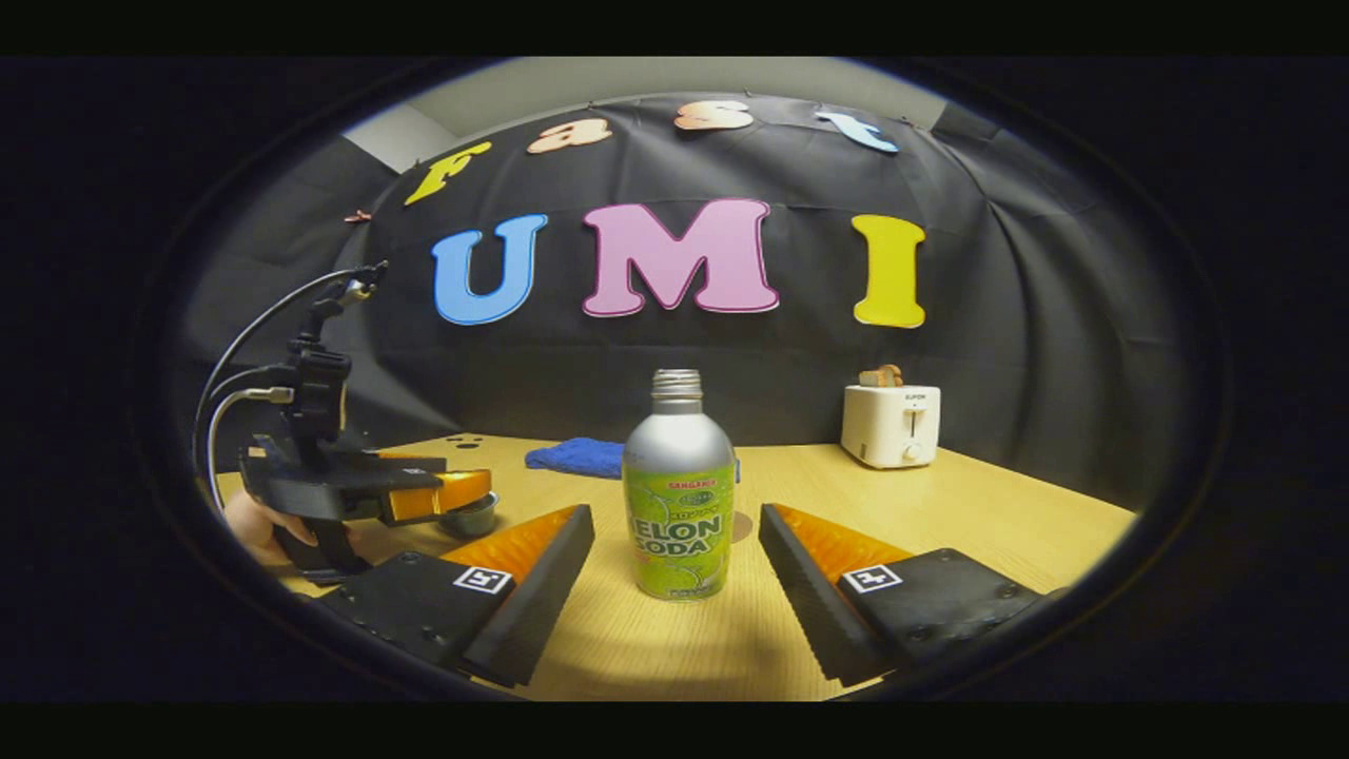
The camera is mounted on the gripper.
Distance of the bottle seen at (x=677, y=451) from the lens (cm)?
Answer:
About 18.1 centimeters.
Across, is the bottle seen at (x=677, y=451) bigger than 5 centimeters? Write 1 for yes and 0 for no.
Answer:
1
